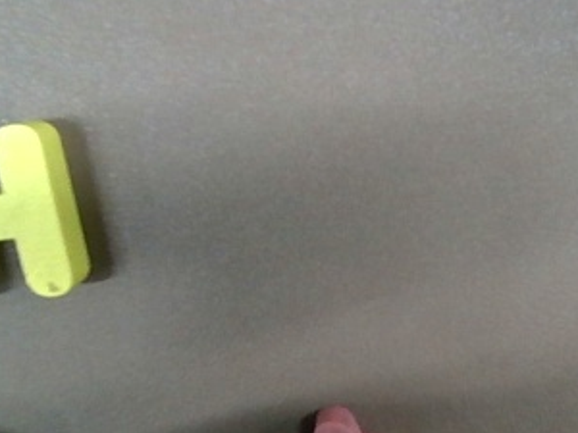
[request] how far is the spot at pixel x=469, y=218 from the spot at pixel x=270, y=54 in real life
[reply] About 47 mm
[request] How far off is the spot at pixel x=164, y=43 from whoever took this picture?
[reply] About 138 mm
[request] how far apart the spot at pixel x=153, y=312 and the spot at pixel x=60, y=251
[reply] About 21 mm
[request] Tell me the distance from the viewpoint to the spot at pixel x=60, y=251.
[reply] About 142 mm
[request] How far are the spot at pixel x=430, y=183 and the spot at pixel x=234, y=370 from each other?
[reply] About 53 mm
